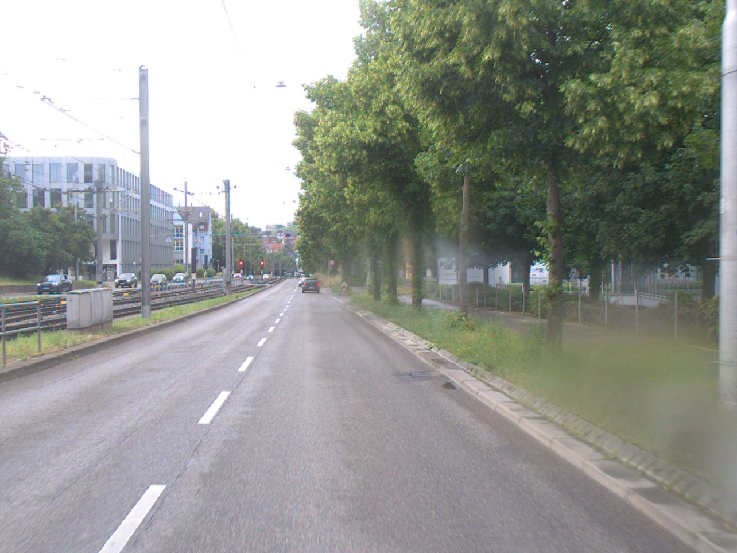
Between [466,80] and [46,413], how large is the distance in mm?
7909

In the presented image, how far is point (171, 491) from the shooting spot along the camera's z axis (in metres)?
6.71

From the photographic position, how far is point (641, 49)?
13.3 m

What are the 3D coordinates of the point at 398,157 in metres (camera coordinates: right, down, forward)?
(0.98, -3.80, 31.09)

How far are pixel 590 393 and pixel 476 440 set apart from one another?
7.77 ft

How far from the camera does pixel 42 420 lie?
998 centimetres

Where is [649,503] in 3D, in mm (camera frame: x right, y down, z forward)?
(1920, 1482, 6423)

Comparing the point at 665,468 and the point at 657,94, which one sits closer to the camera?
the point at 665,468

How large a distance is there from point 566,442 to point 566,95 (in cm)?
668

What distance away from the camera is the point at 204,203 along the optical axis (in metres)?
63.2

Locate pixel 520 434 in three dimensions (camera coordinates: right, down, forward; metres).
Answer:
(1.52, 1.52, 9.38)

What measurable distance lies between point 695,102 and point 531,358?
4.22 m

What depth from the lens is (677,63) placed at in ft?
42.7

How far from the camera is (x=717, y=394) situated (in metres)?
10.6

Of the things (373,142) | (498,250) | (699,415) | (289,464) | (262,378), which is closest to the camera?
(289,464)

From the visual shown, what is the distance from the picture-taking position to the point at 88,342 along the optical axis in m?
19.8

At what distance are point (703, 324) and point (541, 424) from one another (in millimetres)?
13416

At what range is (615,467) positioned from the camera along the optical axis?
7.35m

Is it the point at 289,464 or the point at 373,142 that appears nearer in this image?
the point at 289,464

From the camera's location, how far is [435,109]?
14.6m

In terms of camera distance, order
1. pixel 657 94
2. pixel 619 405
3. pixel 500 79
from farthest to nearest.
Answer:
1. pixel 500 79
2. pixel 657 94
3. pixel 619 405

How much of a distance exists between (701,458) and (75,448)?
5.33 m

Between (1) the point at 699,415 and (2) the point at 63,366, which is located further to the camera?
(2) the point at 63,366
